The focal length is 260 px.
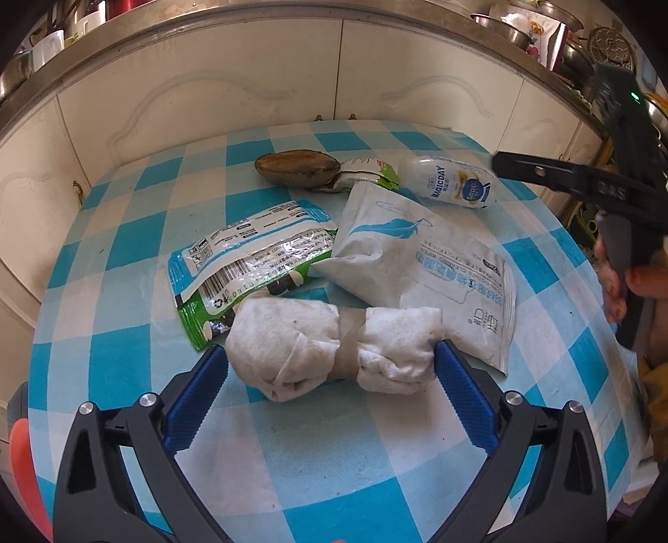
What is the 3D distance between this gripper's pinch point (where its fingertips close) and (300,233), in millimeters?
71

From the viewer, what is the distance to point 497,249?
7.44 inches

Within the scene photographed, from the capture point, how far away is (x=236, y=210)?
194mm

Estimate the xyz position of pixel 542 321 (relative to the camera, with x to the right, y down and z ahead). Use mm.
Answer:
(166, 38, 147)

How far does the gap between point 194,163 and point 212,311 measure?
0.202 m

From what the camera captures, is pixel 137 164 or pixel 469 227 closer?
pixel 469 227

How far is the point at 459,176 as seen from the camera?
7.38 inches

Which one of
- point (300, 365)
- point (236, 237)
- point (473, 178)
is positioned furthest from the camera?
point (473, 178)

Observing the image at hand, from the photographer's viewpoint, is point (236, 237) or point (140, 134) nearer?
point (236, 237)

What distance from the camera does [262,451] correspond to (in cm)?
9.5

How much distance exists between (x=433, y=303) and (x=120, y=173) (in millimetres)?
384

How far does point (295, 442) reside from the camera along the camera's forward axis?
0.100m

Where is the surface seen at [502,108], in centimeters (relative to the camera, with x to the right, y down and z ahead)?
(35.6, -34.2, 35.6)

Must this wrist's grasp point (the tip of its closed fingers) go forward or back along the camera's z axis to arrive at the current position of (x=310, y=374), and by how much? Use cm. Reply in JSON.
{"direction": "back", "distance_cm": 3.5}

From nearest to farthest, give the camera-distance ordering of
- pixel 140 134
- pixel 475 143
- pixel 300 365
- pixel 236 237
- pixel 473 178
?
pixel 300 365
pixel 236 237
pixel 473 178
pixel 140 134
pixel 475 143

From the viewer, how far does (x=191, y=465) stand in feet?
0.276

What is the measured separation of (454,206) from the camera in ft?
0.718

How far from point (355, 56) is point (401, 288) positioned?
12.72 inches

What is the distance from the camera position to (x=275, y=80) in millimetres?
257

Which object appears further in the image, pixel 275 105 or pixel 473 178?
pixel 275 105

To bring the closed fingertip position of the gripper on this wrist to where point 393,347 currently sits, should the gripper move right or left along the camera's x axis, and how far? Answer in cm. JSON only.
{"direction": "right", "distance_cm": 2.6}

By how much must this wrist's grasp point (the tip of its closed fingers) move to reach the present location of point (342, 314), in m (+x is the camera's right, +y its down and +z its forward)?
(0.005, -0.017, -0.019)

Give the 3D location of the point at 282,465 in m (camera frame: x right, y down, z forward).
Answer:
(-0.022, 0.088, 0.092)

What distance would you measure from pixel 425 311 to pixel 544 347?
0.122 m

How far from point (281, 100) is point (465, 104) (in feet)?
1.072

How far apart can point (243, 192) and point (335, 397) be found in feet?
0.587

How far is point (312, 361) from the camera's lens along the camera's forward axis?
9.4 centimetres
